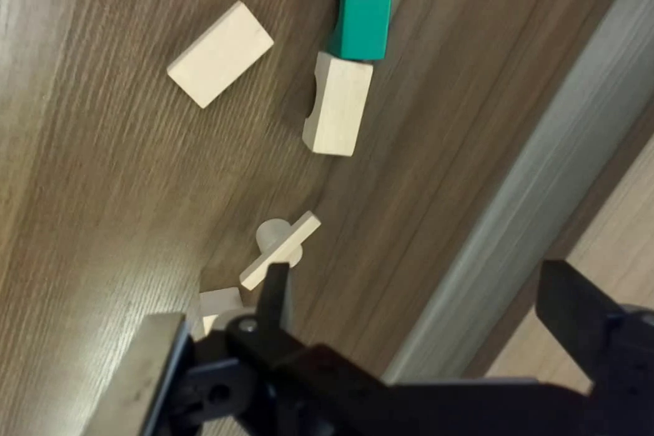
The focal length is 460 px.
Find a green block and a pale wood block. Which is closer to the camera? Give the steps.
Green block: pixel (359, 39), depth ≈ 28.0 cm
Pale wood block: pixel (306, 225), depth ≈ 33.8 cm
Comparison: 28.0 < 33.8
Closer: green block
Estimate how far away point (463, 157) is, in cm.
37.5
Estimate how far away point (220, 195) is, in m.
0.324
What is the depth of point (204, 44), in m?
0.261
